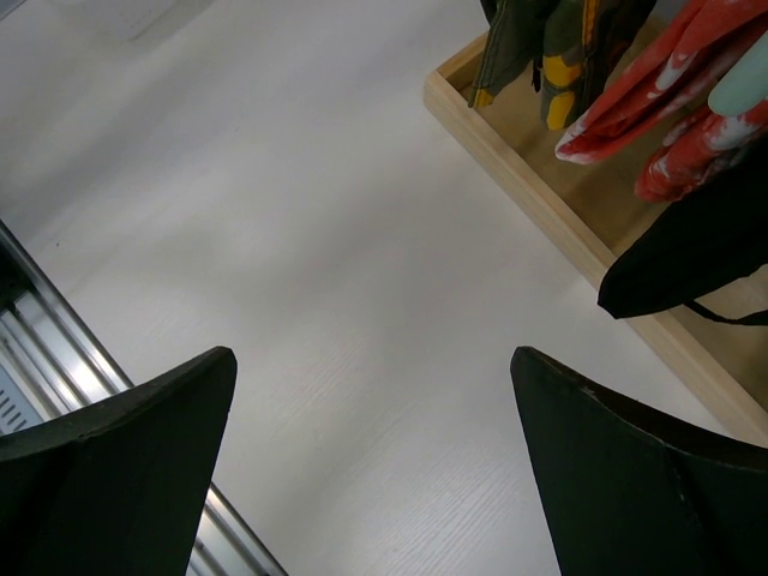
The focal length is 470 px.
**tcp to the cloth at (702, 42) along the approach axis, how far
In inches, please.**
5.7 inches.

**Is the cloth at (702, 42) located at the right of the gripper, in this picture? (yes/no)**
Yes.

